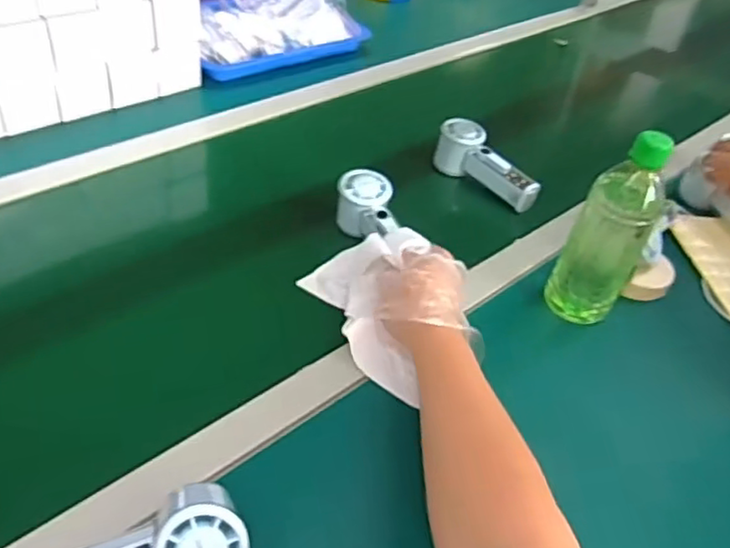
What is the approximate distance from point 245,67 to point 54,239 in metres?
0.387

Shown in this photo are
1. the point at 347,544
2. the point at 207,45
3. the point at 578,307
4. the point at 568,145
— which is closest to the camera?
the point at 347,544

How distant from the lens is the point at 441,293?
592 mm

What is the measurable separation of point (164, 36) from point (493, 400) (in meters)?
0.679

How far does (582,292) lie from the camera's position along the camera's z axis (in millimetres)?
668

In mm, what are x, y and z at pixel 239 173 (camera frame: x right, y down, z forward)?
(-226, -180, 1174)

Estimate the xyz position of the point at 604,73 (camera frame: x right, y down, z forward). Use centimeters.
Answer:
(52.9, -44.3, 147.7)

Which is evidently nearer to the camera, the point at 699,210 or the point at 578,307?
the point at 578,307

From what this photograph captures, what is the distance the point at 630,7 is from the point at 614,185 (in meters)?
1.053

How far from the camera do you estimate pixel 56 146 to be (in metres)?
0.875

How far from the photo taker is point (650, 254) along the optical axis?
722mm

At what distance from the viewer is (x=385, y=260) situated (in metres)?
0.642

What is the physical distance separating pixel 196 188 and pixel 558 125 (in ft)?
2.968

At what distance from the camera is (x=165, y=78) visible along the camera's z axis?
91.8cm

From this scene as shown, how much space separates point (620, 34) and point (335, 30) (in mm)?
740

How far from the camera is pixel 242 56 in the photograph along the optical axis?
1019 mm

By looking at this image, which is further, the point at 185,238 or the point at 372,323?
the point at 185,238

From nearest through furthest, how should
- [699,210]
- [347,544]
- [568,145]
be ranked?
[347,544] < [699,210] < [568,145]

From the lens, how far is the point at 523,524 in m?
0.387

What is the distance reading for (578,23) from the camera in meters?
1.473

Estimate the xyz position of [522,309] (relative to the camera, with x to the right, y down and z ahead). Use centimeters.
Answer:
(17.9, 4.1, 75.6)

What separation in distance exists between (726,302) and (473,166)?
326 mm
